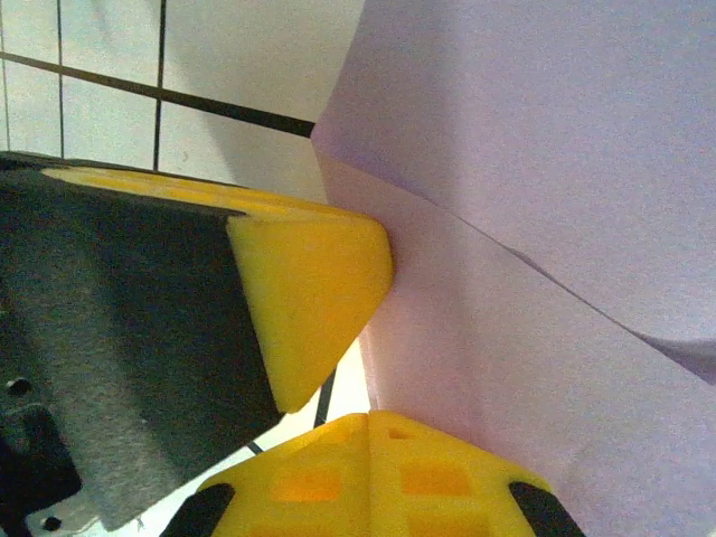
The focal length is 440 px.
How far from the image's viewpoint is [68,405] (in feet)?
0.202

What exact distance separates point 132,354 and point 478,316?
6.0cm

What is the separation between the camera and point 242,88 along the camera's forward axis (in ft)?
0.407

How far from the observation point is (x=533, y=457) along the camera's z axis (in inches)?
3.24

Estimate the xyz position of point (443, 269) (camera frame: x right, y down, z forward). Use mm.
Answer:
(17, -1, 90)

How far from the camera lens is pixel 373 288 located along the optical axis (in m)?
0.091

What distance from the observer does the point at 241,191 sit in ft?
0.320

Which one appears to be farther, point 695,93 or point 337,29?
point 337,29

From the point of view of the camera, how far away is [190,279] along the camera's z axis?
6.3cm

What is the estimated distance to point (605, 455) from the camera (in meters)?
0.074

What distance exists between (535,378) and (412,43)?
0.069 m

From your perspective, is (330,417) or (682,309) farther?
(330,417)

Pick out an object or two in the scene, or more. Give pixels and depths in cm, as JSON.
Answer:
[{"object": "paper", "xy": [537, 224], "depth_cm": 7.7}]

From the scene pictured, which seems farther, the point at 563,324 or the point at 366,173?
the point at 366,173

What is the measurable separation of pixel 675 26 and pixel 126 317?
0.086 meters

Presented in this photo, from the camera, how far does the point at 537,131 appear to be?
0.244ft

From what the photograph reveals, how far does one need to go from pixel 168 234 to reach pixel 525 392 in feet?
0.219

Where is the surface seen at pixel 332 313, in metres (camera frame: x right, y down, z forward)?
(-0.004, 0.007, 0.079)
